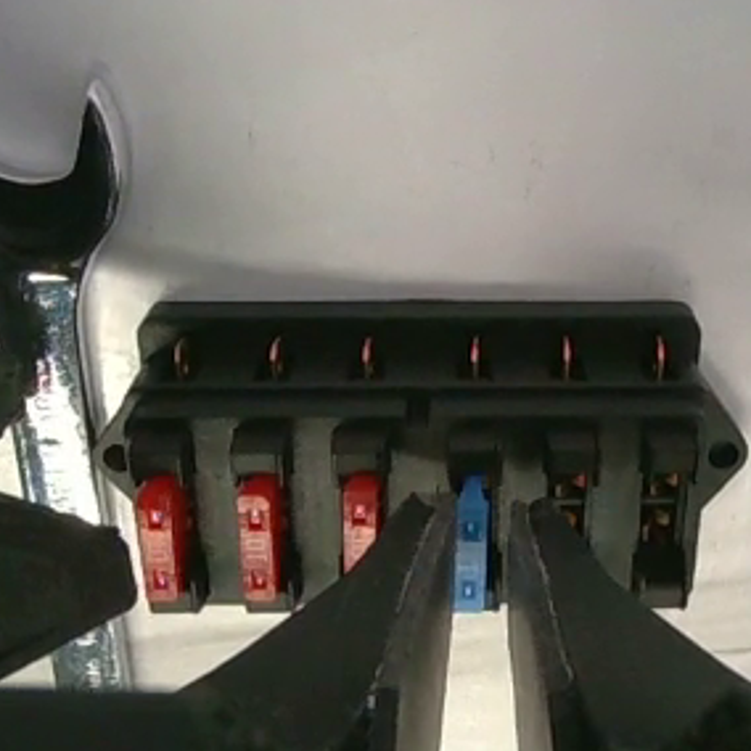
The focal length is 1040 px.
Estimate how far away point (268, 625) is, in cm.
20.8
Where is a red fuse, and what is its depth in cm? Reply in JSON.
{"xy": [260, 490], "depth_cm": 15.6}
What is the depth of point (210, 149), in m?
0.169
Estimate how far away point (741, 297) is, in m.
0.181
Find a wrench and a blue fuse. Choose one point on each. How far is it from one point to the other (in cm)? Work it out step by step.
Wrench: pixel (25, 239), depth ≈ 16.7 cm
Blue fuse: pixel (472, 596), depth ≈ 16.2 cm
Difference across the image ≈ 9.2 cm
Depth difference = 16.7 - 16.2 = 0.5 cm
Distance = √(difference across the image² + depth difference²) = √(9.2² + 0.5²) = 9.2 cm
